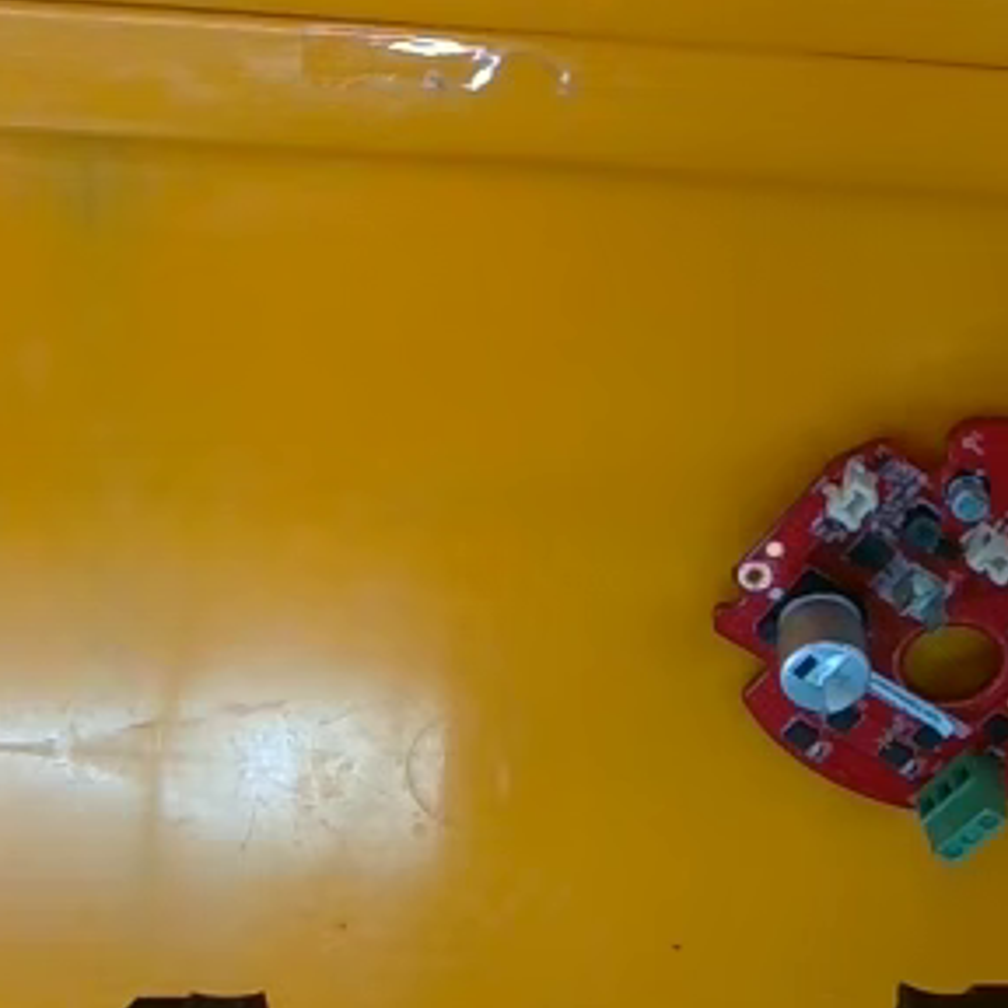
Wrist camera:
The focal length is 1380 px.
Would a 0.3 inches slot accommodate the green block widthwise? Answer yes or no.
No.
